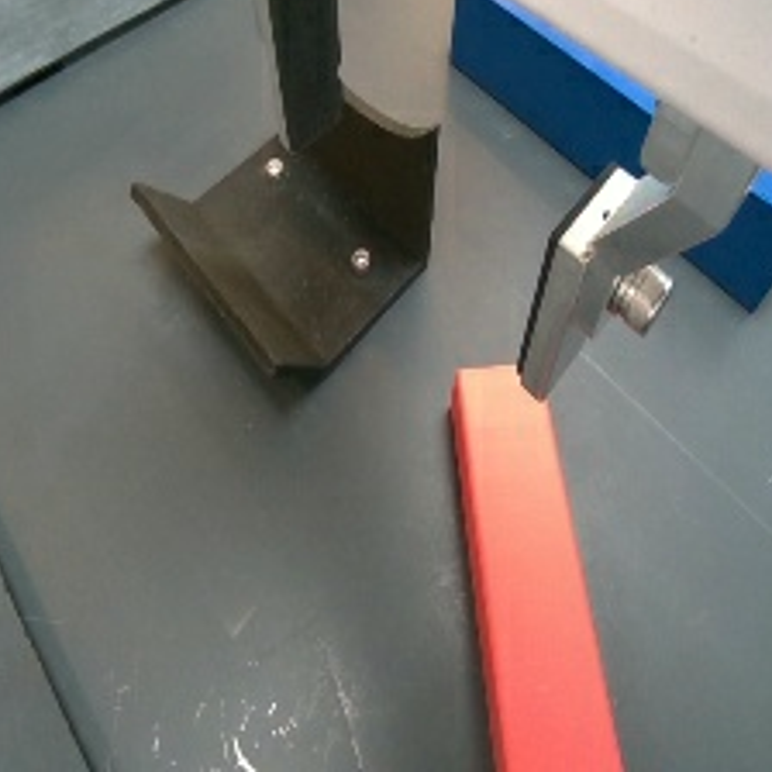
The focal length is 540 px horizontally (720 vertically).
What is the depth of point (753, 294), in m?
0.287
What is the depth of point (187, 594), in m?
0.227
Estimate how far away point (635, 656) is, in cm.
21.8
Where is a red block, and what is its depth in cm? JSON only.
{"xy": [546, 677], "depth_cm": 19.2}
